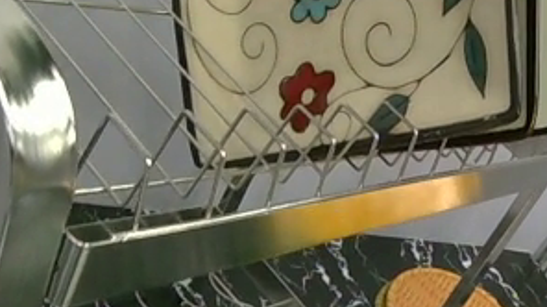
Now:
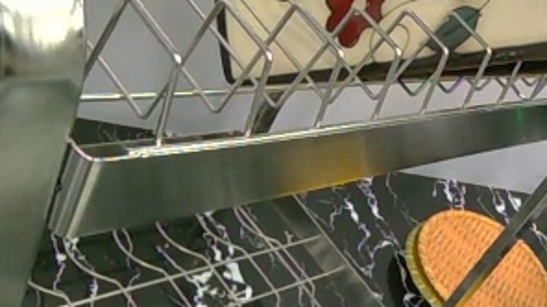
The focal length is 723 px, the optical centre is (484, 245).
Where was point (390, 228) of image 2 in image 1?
[360, 288]
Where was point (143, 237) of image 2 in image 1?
out of view
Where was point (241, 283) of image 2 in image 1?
out of view
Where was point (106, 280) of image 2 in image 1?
out of view
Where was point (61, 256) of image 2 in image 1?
out of view
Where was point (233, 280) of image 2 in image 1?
out of view
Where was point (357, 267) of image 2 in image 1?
out of view
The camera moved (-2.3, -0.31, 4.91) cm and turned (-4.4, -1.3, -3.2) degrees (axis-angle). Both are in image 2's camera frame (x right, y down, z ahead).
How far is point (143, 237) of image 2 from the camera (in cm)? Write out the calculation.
Same point in image 1: out of view, so can't triangulate
Estimated depth: about 62.9 cm
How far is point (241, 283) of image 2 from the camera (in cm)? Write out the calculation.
Same point in image 1: out of view, so can't triangulate
Estimated depth: about 65.7 cm
